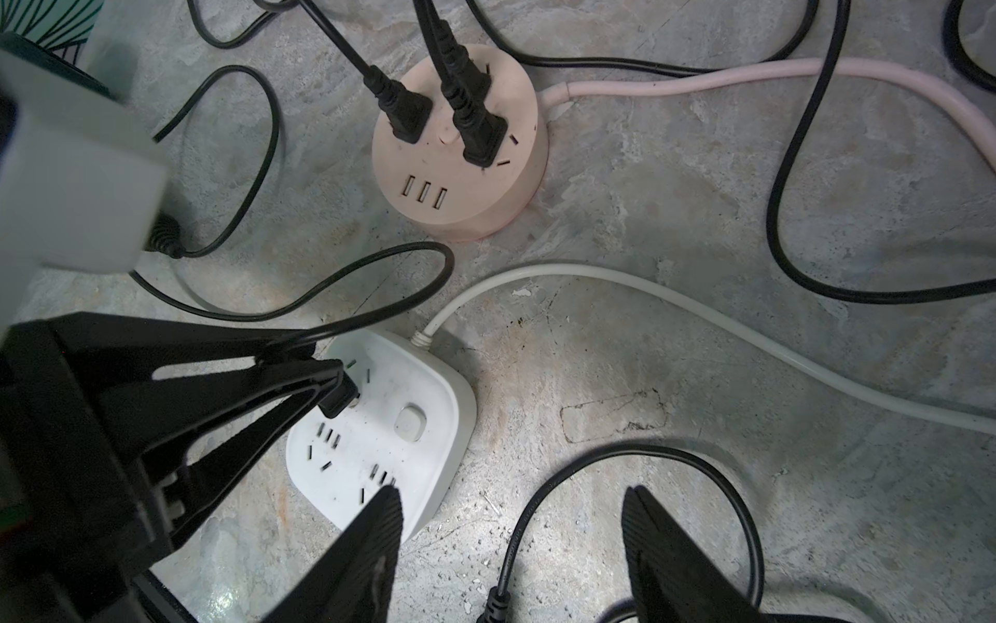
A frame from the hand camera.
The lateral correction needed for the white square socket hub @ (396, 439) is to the left.
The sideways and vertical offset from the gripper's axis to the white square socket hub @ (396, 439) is 2.4 inches left and 2.3 inches down.
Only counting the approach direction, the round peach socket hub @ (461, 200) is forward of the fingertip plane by 5.7 inches.
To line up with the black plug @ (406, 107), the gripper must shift left.
